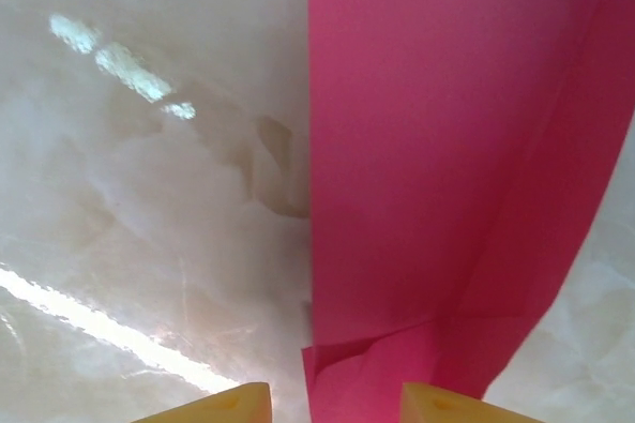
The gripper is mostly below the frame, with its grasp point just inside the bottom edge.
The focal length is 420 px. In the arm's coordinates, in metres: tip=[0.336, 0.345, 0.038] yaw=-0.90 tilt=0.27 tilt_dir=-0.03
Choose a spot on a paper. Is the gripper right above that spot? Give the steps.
Paper: at (473, 104)
Where the gripper would land: (317, 340)
Gap right in the image ≈ 0.042 m
Gap up in the image ≈ 0.065 m
Image right, in the arm's axes = (cos(yaw), sin(yaw)) = (cos(-0.90), sin(-0.90)) = (0.622, -0.783)
Image up, in the arm's axes = (-sin(yaw), cos(yaw)) = (0.783, 0.622)
Move = gap right · image right + gap up · image up = 0.042 · (0.622, -0.783) + 0.065 · (0.783, 0.622) = (0.077, 0.008) m
Target = tip + move = (0.336, 0.345) + (0.077, 0.008) = (0.413, 0.353) m
Length of the move = √(0.077² + 0.008²) = 0.077 m
Lined up (within 0.02 m)? 0.077 ≥ 0.02, so no
